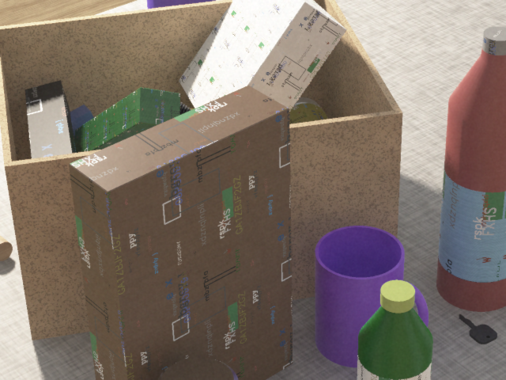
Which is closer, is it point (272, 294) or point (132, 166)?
point (132, 166)

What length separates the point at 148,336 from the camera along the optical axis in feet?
3.868

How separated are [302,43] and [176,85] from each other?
0.266 m

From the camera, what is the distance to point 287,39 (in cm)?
136.4

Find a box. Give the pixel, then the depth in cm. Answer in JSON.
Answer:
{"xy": [190, 241], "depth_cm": 116.2}

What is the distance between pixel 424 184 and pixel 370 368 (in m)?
0.483

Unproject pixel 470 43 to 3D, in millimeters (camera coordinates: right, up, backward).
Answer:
(316, 214, -1907)

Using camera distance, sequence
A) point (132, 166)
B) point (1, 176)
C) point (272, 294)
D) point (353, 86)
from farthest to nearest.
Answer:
point (1, 176) > point (353, 86) > point (272, 294) > point (132, 166)

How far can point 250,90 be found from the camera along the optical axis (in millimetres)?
1201

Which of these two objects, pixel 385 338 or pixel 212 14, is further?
pixel 212 14

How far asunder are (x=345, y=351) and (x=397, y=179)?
18.9 cm

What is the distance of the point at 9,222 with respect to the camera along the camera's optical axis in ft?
5.134

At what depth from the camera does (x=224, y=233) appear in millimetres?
1188

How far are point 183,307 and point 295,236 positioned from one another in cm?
22.6

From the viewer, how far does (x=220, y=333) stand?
1.246 m

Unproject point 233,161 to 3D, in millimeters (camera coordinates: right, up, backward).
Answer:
(-17, 25, -1155)

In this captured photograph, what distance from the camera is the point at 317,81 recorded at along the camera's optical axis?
163.0 centimetres

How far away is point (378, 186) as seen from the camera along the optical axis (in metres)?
1.370
